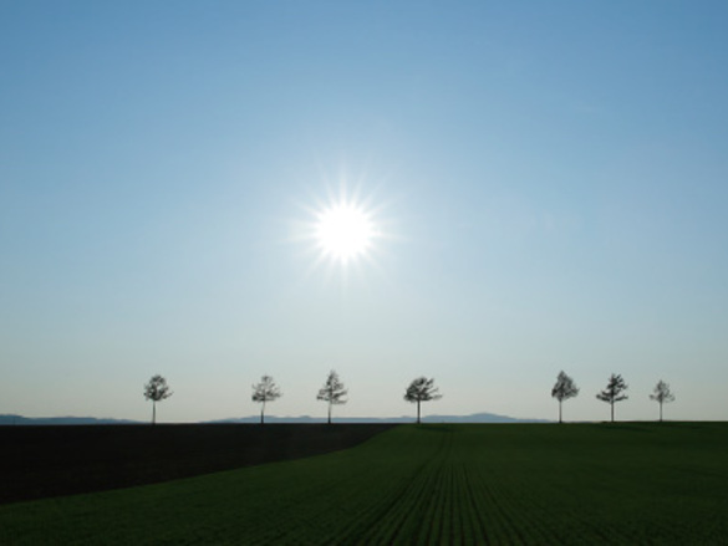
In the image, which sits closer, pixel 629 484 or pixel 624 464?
pixel 629 484

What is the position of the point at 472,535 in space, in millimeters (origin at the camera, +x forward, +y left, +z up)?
(20818, -3719, -8981)

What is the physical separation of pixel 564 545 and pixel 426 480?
65.6 feet

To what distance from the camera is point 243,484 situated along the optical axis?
120 feet

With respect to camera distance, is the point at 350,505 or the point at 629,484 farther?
the point at 629,484

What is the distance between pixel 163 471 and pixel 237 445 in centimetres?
3163

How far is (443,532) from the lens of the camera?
839 inches

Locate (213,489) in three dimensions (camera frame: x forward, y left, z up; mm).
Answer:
(34366, 7925, -11658)

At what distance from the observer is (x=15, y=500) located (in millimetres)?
30919

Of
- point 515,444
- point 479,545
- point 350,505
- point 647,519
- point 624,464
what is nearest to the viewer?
point 479,545

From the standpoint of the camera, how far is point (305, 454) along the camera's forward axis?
63.4 metres

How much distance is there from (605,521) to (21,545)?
20.1 meters

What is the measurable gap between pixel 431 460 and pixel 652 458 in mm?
20083

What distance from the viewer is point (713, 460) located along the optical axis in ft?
161

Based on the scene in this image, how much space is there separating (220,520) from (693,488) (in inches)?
990

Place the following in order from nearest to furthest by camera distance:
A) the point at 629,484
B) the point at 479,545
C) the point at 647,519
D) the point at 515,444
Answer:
1. the point at 479,545
2. the point at 647,519
3. the point at 629,484
4. the point at 515,444

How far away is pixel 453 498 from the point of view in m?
30.3

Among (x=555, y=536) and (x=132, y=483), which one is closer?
(x=555, y=536)

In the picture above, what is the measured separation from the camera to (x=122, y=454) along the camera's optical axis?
60.8 meters

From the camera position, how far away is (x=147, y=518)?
25.6 metres

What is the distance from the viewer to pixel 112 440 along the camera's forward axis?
80.7 m

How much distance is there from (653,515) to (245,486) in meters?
21.5

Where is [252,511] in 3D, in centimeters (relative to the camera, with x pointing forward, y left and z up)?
(2666, 459, -1005)
